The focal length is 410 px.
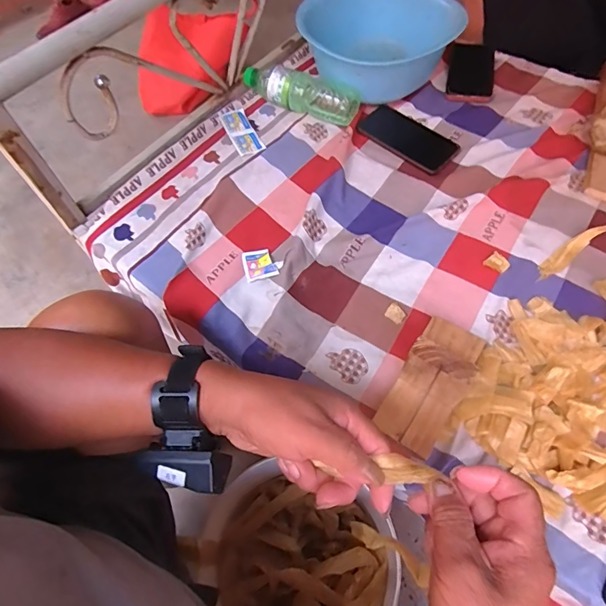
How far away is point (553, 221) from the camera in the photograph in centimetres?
60.0

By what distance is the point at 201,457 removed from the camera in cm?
30.8

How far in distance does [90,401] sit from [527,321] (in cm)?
48.1

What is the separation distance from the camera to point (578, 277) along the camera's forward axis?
0.546 metres

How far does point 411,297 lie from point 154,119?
3.469 ft

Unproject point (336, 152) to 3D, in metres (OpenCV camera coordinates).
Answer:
(0.054, -0.242, 0.662)

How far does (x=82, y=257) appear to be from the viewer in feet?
3.305

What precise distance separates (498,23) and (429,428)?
3.077ft

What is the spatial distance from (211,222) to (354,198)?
0.731 ft

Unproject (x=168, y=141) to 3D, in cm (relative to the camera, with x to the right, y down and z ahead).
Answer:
(-22.2, -26.8, 68.1)

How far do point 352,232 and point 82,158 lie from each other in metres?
0.927

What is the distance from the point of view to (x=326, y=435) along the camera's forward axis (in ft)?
0.937

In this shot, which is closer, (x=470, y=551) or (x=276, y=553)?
(x=470, y=551)

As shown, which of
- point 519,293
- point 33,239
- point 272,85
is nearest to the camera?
point 519,293

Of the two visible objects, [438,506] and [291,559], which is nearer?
[438,506]

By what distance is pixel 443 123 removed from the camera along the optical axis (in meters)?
0.700

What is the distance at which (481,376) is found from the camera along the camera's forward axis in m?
0.465

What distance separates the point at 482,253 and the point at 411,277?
0.347 feet

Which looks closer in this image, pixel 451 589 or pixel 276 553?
pixel 451 589

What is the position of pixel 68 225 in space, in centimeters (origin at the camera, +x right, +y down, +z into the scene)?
(-34.4, -11.3, 60.4)

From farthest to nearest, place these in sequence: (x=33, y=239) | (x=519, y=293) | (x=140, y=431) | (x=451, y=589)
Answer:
1. (x=33, y=239)
2. (x=519, y=293)
3. (x=140, y=431)
4. (x=451, y=589)

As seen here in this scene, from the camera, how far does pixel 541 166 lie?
0.634 m

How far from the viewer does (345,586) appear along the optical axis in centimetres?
55.5
